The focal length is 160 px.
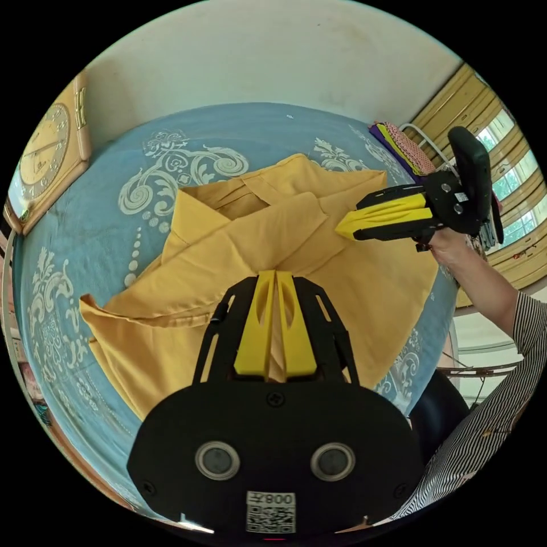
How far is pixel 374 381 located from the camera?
20.4 centimetres

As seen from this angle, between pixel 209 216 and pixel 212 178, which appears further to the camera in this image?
pixel 212 178

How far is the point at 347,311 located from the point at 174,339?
9.39 inches

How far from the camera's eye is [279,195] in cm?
25.1

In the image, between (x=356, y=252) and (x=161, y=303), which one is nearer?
(x=161, y=303)

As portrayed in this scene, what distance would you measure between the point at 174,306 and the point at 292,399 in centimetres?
17.7

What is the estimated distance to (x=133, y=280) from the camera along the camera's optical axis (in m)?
0.17

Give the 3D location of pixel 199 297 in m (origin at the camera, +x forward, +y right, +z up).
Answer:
(0.178, -0.091, -0.022)

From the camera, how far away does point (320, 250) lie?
236 millimetres

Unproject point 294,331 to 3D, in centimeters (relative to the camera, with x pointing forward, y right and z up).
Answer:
(7.7, 0.9, -2.6)

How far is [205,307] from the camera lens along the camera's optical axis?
0.597 ft

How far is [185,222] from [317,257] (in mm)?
187

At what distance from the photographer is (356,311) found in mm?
230

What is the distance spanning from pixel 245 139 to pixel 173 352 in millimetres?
441

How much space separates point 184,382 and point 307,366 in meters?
0.17

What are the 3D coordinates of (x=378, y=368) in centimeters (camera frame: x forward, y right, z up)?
(21.1, 17.3, -15.0)

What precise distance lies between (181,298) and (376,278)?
1.014 ft

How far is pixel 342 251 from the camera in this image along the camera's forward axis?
10.04 inches

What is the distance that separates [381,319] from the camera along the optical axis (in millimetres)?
238

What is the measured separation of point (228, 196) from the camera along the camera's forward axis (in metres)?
0.23

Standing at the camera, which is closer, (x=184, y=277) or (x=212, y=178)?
(x=184, y=277)
